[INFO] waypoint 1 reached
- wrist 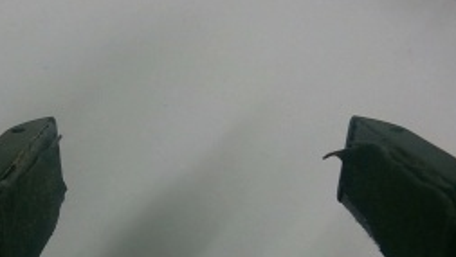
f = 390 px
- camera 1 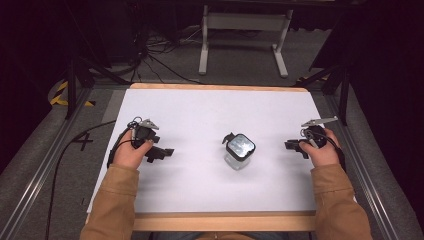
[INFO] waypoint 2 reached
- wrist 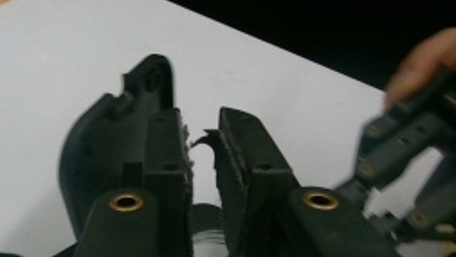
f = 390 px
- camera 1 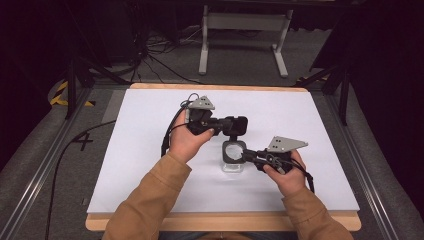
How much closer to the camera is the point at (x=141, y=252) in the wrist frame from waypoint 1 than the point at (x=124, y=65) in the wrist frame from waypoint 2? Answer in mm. 274 mm.
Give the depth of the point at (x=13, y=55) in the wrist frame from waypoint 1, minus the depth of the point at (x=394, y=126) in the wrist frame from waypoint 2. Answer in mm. -54 mm.
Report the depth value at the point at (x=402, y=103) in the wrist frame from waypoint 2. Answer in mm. Roughly 205 mm.
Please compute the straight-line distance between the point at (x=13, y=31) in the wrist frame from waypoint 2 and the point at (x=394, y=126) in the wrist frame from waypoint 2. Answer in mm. Roughly 379 mm.
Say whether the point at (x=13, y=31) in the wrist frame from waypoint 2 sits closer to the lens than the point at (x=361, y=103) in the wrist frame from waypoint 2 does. Yes.
